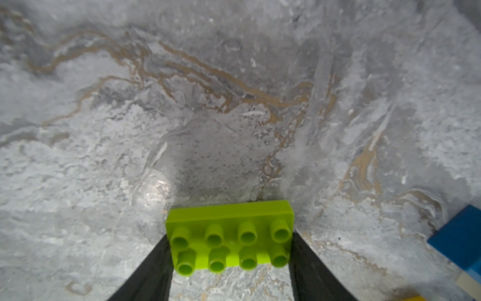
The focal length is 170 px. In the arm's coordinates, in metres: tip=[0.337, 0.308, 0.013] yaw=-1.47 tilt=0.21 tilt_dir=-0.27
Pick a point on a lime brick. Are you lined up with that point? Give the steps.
Lime brick: at (230, 234)
Going straight down, the gripper lands at: (234, 243)
Error right in the picture ≈ -0.003 m
Error up in the picture ≈ 0.012 m
Picture right, in the arm's axes = (cos(yaw), sin(yaw)) = (cos(-1.47), sin(-1.47)) = (0.101, -0.995)
Picture up, in the arm's axes = (-sin(yaw), cos(yaw)) = (0.995, 0.101)
Move = error right × picture right + error up × picture up = -0.003 × (0.101, -0.995) + 0.012 × (0.995, 0.101) = (0.012, 0.004) m
Goal = tip + move = (0.337, 0.308) + (0.012, 0.004) = (0.349, 0.312) m
Distance to move = √(0.012² + 0.004²) = 0.013 m
Lined up (within 0.02 m)? 0.013 < 0.02, so yes
